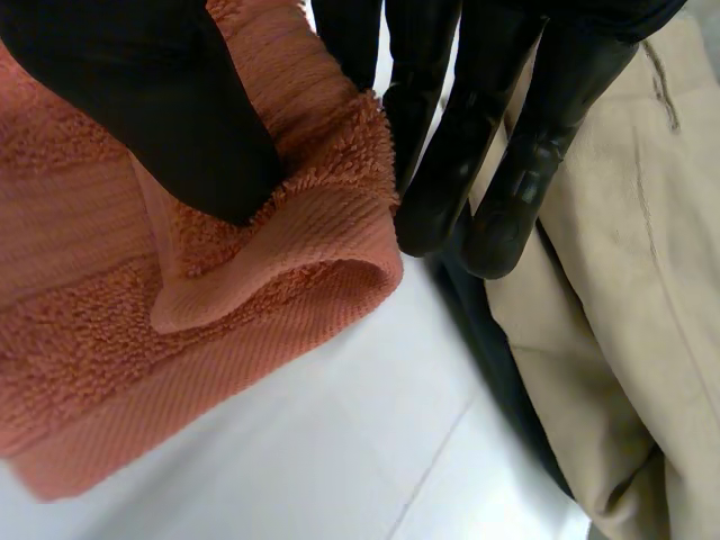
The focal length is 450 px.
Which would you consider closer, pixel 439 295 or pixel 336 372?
pixel 336 372

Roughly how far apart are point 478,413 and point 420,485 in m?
0.05

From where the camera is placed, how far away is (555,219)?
17.9cm

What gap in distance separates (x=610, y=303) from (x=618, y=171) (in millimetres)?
51

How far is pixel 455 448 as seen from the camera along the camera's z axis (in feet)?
0.70

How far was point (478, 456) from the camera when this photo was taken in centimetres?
22.2

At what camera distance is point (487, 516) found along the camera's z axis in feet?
0.71

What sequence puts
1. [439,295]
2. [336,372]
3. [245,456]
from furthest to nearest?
[439,295] → [336,372] → [245,456]

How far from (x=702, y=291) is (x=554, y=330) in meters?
0.06

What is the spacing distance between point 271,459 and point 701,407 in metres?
0.17

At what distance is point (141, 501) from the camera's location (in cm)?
12.8

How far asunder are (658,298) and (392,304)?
0.11 meters

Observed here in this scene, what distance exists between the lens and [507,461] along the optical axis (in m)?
0.23

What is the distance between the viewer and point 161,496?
13.0cm

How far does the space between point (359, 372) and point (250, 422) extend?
53mm

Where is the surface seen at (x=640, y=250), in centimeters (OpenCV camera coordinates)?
(11.0, -0.6, 17.0)

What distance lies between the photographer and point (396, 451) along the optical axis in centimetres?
19.1

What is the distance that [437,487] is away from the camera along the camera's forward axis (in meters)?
0.20

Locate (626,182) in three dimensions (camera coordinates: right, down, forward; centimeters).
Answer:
(10.3, -3.2, 16.8)

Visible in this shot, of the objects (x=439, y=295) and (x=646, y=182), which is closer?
(x=646, y=182)

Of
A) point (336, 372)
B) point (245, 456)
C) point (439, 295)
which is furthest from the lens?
point (439, 295)

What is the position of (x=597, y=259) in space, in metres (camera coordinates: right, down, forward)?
(0.092, -0.003, 0.168)
